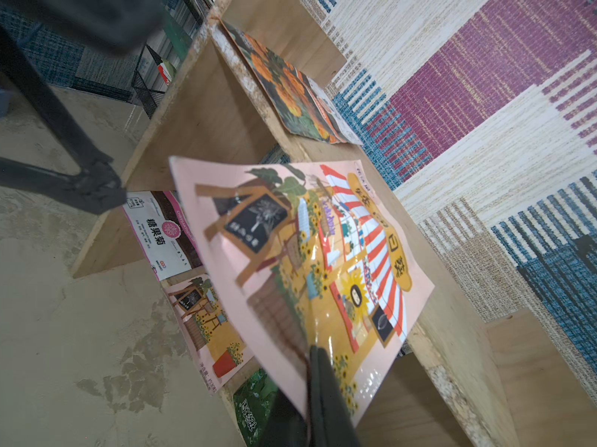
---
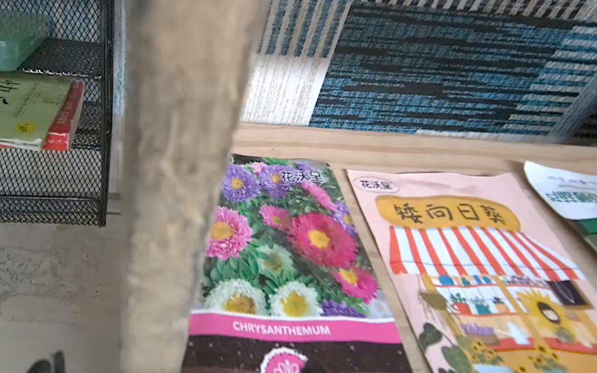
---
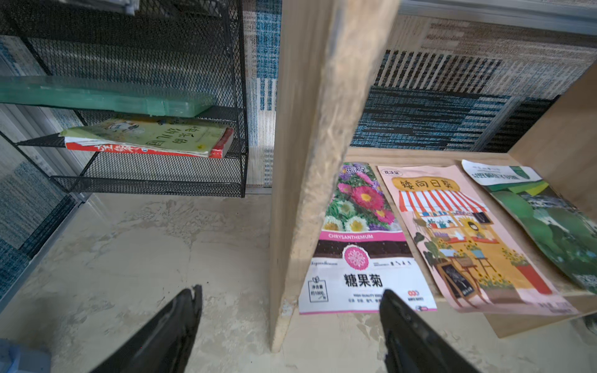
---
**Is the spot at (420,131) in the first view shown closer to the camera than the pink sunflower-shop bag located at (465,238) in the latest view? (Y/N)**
N.

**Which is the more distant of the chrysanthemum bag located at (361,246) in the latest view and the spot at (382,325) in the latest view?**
The chrysanthemum bag located at (361,246) in the latest view.

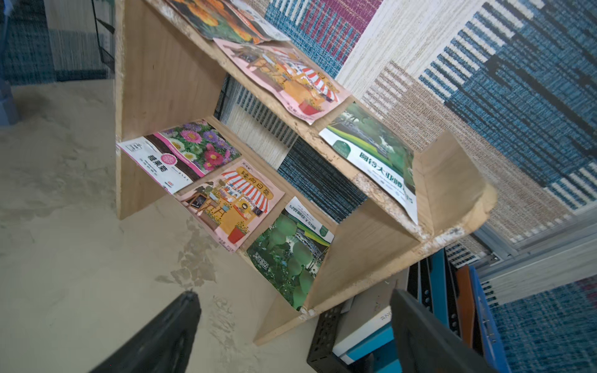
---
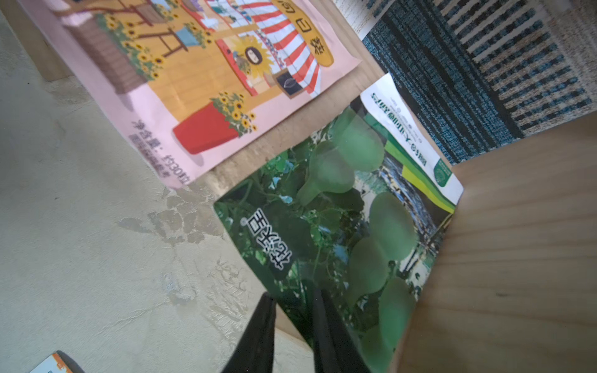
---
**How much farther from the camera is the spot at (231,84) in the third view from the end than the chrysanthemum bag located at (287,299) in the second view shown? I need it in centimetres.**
16.2 centimeters.

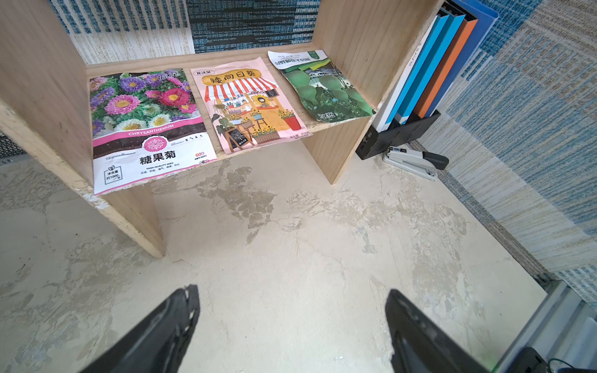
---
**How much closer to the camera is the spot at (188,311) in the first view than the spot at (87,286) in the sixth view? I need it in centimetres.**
4.3 centimeters.

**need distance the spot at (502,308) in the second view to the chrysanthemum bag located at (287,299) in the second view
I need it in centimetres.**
10.9 centimeters.

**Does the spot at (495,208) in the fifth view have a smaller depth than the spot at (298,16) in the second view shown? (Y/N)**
Y.

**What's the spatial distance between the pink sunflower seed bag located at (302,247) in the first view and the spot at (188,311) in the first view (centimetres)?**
22.9 centimeters.

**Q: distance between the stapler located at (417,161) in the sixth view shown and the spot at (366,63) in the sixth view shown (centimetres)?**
33.5 centimeters.

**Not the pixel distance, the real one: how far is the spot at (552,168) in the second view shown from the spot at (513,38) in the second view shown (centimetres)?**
21.0 centimeters.

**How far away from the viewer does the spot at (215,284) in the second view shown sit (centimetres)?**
20.1 centimeters.

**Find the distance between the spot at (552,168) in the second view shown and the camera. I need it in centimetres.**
36.0 centimeters.

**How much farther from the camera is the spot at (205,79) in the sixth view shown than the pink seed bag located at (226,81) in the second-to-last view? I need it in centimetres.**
18.2 centimeters.

